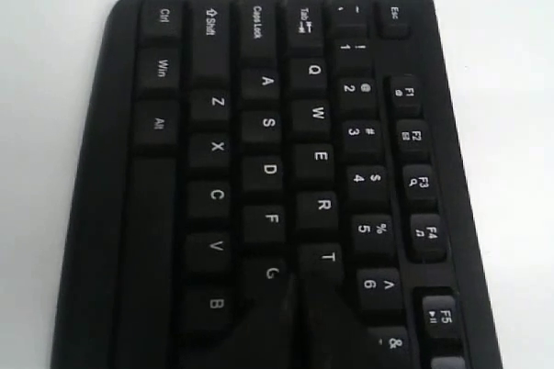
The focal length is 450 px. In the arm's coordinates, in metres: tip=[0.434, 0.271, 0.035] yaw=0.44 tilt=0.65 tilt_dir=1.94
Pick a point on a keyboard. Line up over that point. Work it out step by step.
Keyboard: pixel (270, 139)
Where the gripper would land: (291, 330)
Gap right in the picture: about -0.008 m
Gap up in the picture: about 0.067 m
Picture right, in the arm's axes = (cos(yaw), sin(yaw)) = (cos(0.44), sin(0.44)) = (0.905, 0.426)
Picture up, in the arm's axes = (-sin(yaw), cos(yaw)) = (-0.426, 0.905)
Move = gap right * picture right + gap up * picture up = -0.008 * (0.905, 0.426) + 0.067 * (-0.426, 0.905) = (-0.036, 0.057) m
Goal = tip + move = (0.434, 0.271) + (-0.036, 0.057) = (0.398, 0.328) m
Length of the move = sqrt((-0.036)^2 + 0.057^2) = 0.067 m
Lined up to begin with (within 0.02 m)? 0.067 >= 0.02, so no
